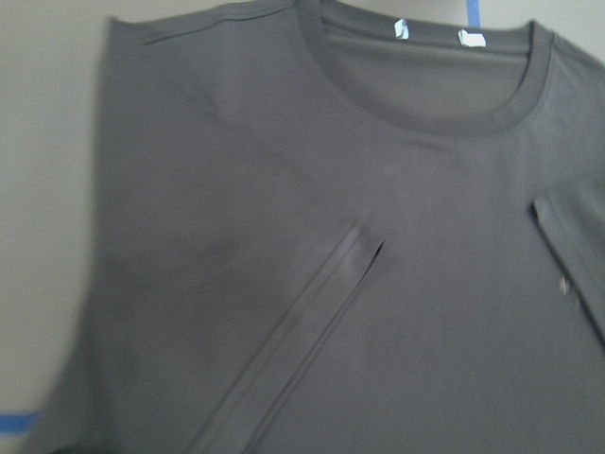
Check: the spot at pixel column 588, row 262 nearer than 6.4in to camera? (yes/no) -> no
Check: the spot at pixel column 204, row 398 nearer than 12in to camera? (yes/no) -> yes
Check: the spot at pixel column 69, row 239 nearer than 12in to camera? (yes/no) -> yes
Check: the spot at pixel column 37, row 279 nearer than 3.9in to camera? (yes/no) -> no
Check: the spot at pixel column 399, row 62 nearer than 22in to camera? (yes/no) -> yes
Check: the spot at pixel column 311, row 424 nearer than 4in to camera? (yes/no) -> no
